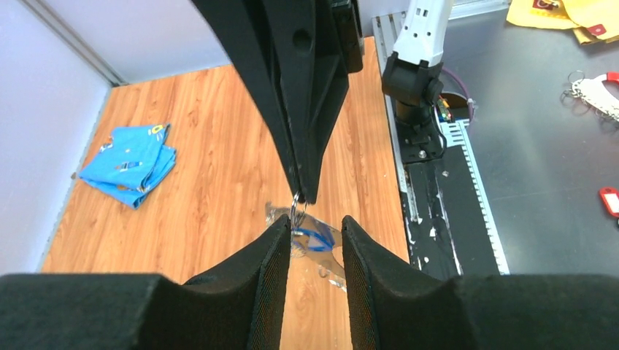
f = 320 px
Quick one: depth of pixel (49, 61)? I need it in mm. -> approximately 715 mm
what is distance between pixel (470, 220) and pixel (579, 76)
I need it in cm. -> approximately 35.0 cm
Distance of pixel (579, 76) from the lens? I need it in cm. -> approximately 55.8 cm
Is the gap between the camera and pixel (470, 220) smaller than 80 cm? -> yes
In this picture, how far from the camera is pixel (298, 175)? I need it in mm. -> approximately 158 mm
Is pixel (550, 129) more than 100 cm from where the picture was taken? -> no
